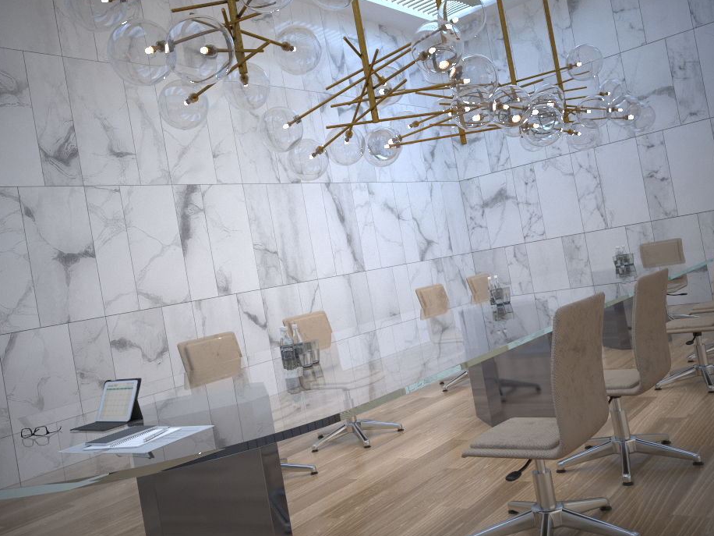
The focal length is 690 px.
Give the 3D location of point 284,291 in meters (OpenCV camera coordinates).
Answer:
(-0.87, 0.28, 8.36)

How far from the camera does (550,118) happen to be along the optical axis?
4.54 m

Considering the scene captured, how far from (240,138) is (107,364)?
3.10 metres

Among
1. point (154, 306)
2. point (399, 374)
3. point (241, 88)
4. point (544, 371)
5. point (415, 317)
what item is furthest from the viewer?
point (154, 306)

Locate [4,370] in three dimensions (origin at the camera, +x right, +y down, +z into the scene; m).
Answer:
(-2.93, 0.85, 5.75)

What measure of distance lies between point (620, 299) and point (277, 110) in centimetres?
236

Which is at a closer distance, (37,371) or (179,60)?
(179,60)

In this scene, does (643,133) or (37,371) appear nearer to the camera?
(37,371)

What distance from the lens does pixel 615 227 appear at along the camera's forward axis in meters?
10.4

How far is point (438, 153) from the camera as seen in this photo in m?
11.6

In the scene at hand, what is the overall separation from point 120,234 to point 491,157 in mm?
6776

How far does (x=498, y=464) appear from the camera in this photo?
4072mm

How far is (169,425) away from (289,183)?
21.2 feet

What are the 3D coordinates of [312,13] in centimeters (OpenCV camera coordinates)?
(-61, -351, 951)

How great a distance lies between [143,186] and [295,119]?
333 centimetres

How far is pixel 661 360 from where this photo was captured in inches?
141

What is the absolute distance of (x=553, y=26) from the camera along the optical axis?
419 inches

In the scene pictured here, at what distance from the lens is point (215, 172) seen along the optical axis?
779 centimetres

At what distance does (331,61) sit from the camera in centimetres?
968

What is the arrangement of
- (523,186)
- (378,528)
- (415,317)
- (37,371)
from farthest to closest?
(523,186)
(37,371)
(415,317)
(378,528)

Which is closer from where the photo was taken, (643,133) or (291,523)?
(291,523)

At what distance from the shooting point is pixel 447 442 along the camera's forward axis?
15.6 ft

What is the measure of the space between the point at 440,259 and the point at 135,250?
18.2ft
